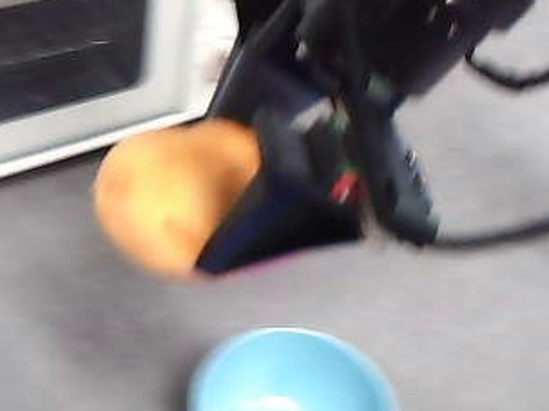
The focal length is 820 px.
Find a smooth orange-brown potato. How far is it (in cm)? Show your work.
Pixel: (169, 185)
Opposite edges: (116, 146), (223, 215)
Apparent size = √((223 - 116)² + (215 - 146)²) = 127 px
Real size ≈ 5.5 cm
Distance from the camera = focal length × real size / apparent size = 820 × 5.5 / 127 = 35.5 cm
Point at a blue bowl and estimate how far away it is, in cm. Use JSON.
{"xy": [278, 395], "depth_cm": 53.6}
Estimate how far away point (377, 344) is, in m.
0.596
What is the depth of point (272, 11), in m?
0.364
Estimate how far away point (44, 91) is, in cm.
57.1
